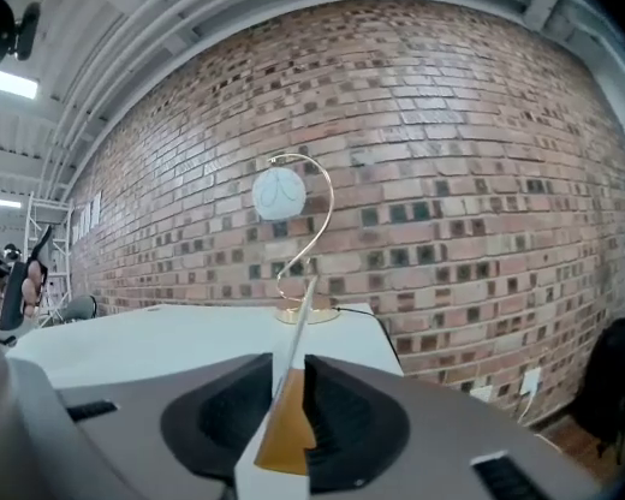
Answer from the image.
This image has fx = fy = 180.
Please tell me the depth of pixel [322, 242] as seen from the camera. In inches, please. Its depth is about 20.6 in.
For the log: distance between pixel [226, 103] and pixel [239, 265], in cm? Straight line: 72.0 cm.
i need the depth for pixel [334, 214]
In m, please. 0.520 m from the camera.
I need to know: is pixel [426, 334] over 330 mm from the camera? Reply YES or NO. YES
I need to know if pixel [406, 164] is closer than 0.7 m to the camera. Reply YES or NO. YES
